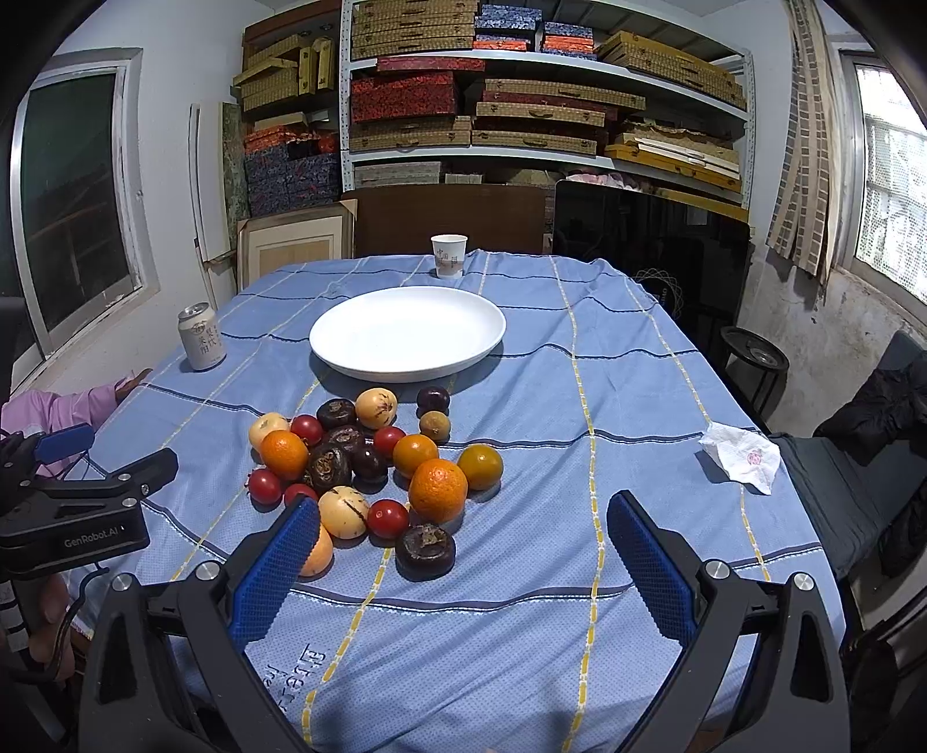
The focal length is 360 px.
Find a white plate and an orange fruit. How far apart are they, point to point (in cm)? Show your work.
White plate: at (391, 336), depth: about 48.6 cm
Orange fruit: at (439, 485), depth: about 24.1 cm
Offset across the image: about 16.7 cm
Depth offset = 48.6 - 24.1 = 24.5 cm
Total distance = sqrt(offset across the image^2 + depth offset^2) = sqrt(16.7^2 + 24.5^2) = 29.7 cm
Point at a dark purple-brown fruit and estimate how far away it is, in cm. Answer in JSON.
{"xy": [336, 414], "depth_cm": 33.0}
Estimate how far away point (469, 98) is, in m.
1.19
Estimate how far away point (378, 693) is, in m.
0.15
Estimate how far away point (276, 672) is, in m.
0.15
